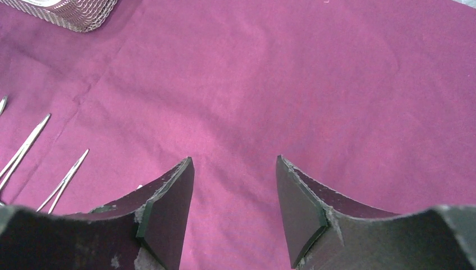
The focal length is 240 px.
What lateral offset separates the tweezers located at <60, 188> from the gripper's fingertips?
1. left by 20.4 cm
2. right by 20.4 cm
1
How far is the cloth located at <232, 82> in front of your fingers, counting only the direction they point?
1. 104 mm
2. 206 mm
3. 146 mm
3
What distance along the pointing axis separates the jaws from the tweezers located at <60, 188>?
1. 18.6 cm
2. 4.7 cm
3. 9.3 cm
2
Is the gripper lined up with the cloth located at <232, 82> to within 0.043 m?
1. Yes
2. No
2
